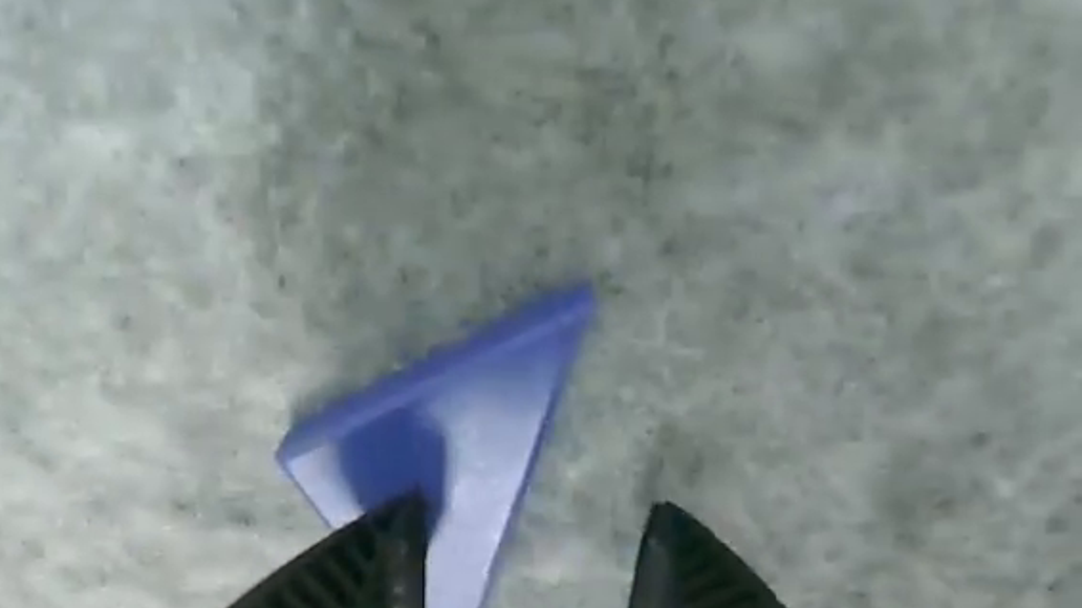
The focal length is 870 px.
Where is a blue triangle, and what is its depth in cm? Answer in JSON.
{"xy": [452, 427], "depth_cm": 11.5}
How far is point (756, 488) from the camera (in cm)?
11.5
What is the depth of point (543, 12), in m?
0.090
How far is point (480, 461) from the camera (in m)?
0.118
